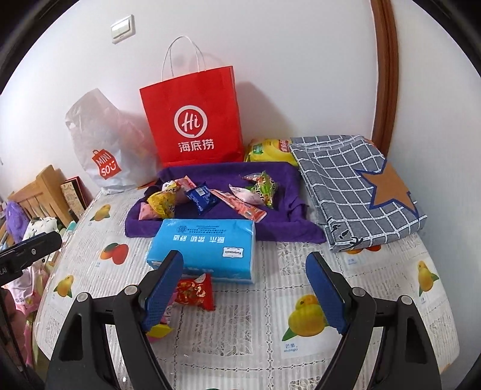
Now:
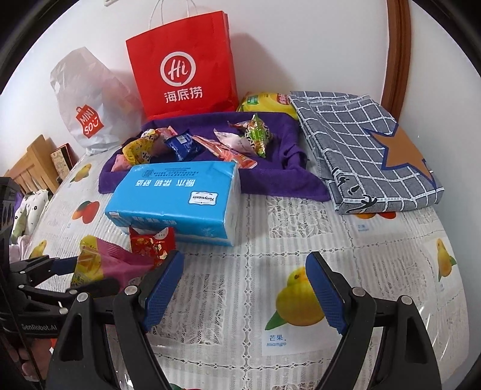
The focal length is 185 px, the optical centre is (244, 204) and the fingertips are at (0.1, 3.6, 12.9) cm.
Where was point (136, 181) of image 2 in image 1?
[172, 236]
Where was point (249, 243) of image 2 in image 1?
[265, 280]
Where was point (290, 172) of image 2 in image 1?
[294, 224]
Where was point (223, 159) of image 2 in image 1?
[238, 210]
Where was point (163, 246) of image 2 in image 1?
[202, 287]
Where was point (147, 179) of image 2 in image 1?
[182, 235]
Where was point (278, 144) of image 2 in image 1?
[283, 194]
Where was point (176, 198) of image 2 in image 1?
[211, 252]
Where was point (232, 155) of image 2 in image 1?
[246, 208]
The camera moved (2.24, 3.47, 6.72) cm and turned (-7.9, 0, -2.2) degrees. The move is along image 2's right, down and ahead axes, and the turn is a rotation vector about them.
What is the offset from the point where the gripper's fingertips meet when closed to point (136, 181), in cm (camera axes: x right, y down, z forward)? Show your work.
Match in image 1: (172, 236)
Lens distortion: too large to triangulate
Depth ≈ 19.4 cm
Right of the camera ≈ -13.0 cm
Down from the camera ≈ -2.7 cm
From the fingertips = (right, down, depth) - fingertips = (-13.0, -2.7, 19.4) - (0.1, 3.6, 12.9) = (-13.1, -6.3, 6.5) cm
Between the fingers? no
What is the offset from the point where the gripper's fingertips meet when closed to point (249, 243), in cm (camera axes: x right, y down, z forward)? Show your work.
Match in image 1: (265, 280)
Lens distortion: too large to triangulate
Depth ≈ 20.2 cm
Right of the camera = (x - centre x) · depth / focal length = (249 - 244) · 20.2 / 185 = 0.5 cm
Down from the camera = (y - centre y) · depth / focal length = (243 - 204) · 20.2 / 185 = 4.3 cm
From the fingertips = (right, down, depth) - fingertips = (0.5, 4.3, 20.2) - (0.1, 3.6, 12.9) = (0.4, 0.7, 7.3) cm
Between the fingers? no
